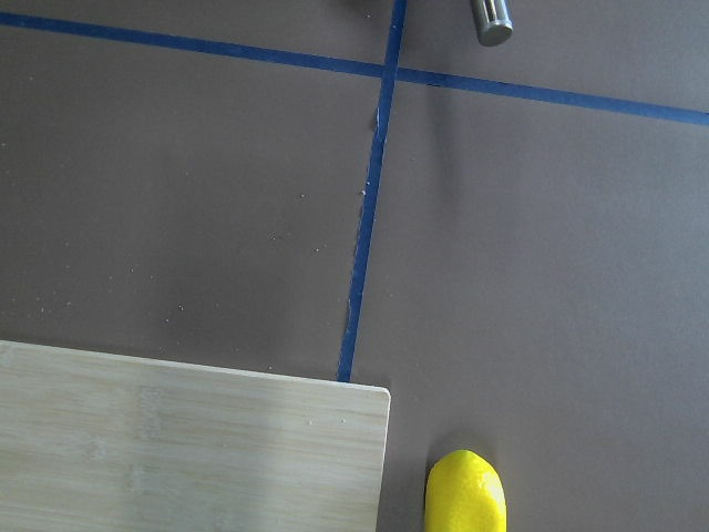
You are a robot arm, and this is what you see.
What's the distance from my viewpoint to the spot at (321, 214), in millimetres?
396 millimetres
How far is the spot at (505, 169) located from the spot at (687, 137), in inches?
5.7 inches
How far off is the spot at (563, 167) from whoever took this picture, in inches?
15.7 inches
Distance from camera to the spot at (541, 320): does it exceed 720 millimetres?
no
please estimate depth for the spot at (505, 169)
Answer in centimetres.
39.8 centimetres
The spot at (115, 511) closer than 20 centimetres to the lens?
no
